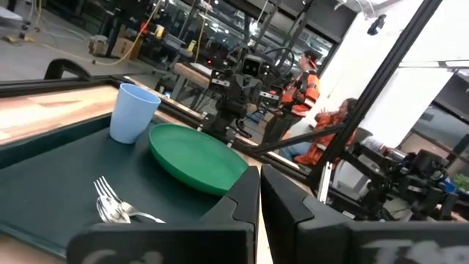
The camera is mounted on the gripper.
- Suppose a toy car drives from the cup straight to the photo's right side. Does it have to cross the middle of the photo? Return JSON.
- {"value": "yes"}
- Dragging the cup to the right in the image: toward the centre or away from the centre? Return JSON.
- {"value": "toward the centre"}
